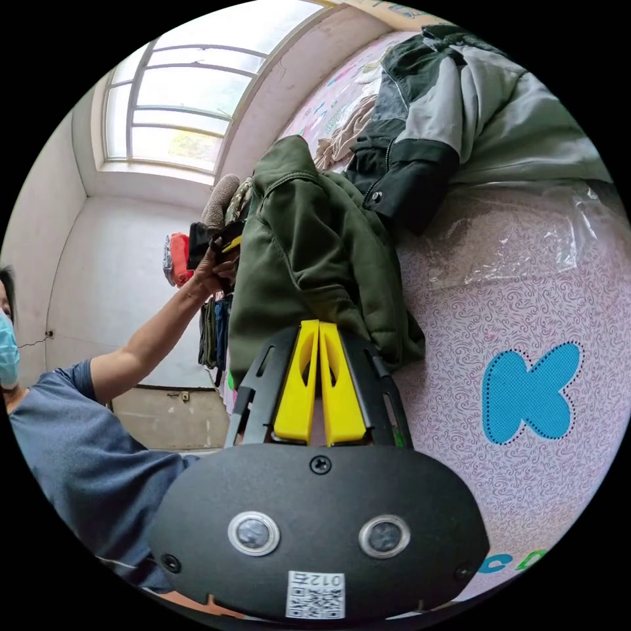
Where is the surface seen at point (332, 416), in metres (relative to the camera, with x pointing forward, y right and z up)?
(0.063, 0.005, -0.036)

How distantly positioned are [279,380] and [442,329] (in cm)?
15.8

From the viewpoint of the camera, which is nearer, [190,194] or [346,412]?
[346,412]

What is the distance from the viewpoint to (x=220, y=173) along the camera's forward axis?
163.8cm

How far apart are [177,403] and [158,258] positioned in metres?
1.938

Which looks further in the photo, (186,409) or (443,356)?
(186,409)

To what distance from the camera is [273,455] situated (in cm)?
4.5

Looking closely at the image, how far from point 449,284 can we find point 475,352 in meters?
0.069

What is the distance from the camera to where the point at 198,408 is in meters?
2.053

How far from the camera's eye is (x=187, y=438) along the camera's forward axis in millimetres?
1843

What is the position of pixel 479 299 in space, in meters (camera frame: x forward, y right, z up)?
(0.126, 0.145, 0.019)

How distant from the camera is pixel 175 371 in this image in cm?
193.7

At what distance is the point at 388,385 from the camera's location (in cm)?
7.5

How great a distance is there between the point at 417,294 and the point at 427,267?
32 mm

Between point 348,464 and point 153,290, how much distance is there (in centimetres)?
277.7

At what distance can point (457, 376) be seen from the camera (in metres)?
0.134

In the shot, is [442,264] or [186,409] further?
[186,409]

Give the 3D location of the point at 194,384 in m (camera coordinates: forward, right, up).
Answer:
(2.084, -1.656, -0.868)

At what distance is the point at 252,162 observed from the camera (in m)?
1.561

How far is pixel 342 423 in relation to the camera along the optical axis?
0.061 meters

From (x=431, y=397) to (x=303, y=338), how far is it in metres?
0.145

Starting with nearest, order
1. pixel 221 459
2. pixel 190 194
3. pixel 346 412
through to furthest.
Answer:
pixel 221 459, pixel 346 412, pixel 190 194

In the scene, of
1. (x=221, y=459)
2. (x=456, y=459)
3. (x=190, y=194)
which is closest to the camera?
(x=221, y=459)
